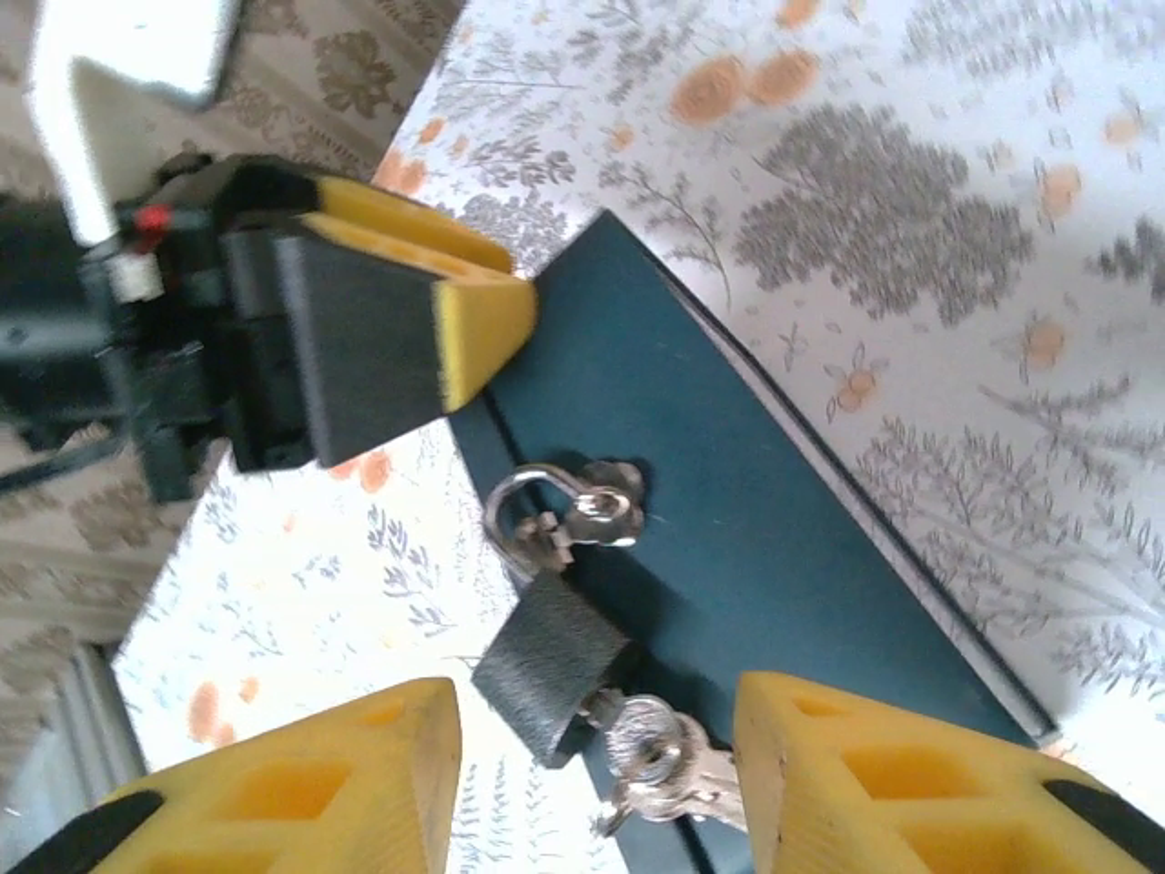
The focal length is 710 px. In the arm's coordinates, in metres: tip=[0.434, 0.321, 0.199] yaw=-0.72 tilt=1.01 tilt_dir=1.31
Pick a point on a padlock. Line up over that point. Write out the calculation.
Padlock: at (552, 670)
Spot straight below the gripper: (917, 726)
Gap right in the picture ≈ -0.040 m
Gap up in the picture ≈ 0.010 m
Picture right, in the arm's axes = (cos(yaw), sin(yaw)) = (cos(-0.72), sin(-0.72)) = (0.752, -0.659)
Picture up, in the arm's axes = (-sin(yaw), cos(yaw)) = (0.659, 0.752)
Move = gap right × picture right + gap up × picture up = -0.040 × (0.752, -0.659) + 0.010 × (0.659, 0.752) = (-0.023, 0.034) m
Goal = tip + move = (0.434, 0.321) + (-0.023, 0.034) = (0.411, 0.355) m
Distance to move = √((-0.023)² + 0.034²) = 0.041 m
Already lined up (within 0.02 m)? 0.041 ≥ 0.02, so no
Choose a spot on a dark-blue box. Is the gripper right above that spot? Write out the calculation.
Dark-blue box: at (767, 528)
Spot straight below the gripper: (917, 726)
Gap right in the picture ≈ 0.004 m
Gap up in the picture ≈ 0.036 m
Picture right, in the arm's axes = (cos(yaw), sin(yaw)) = (cos(-0.72), sin(-0.72)) = (0.752, -0.659)
Picture up, in the arm's axes = (-sin(yaw), cos(yaw)) = (0.659, 0.752)
Move = gap right × picture right + gap up × picture up = 0.004 × (0.752, -0.659) + 0.036 × (0.659, 0.752) = (0.027, 0.024) m
Goal = tip + move = (0.434, 0.321) + (0.027, 0.024) = (0.461, 0.345) m
Distance to move = √(0.027² + 0.024²) = 0.036 m
Lined up (within 0.02 m)? 0.036 ≥ 0.02, so no
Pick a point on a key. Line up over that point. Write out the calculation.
Key: at (641, 738)
Spot straight below the gripper: (917, 726)
Gap right in the picture ≈ -0.021 m
Gap up in the picture ≈ -0.003 m
Picture right, in the arm's axes = (cos(yaw), sin(yaw)) = (cos(-0.72), sin(-0.72)) = (0.752, -0.659)
Picture up, in the arm's axes = (-sin(yaw), cos(yaw)) = (0.659, 0.752)
Move = gap right × picture right + gap up × picture up = -0.021 × (0.752, -0.659) + (-0.003) × (0.659, 0.752) = (-0.018, 0.012) m
Goal = tip + move = (0.434, 0.321) + (-0.018, 0.012) = (0.416, 0.333) m
Distance to move = √((-0.018)² + 0.012²) = 0.022 m
Already lined up (within 0.02 m)? 0.022 ≥ 0.02, so no
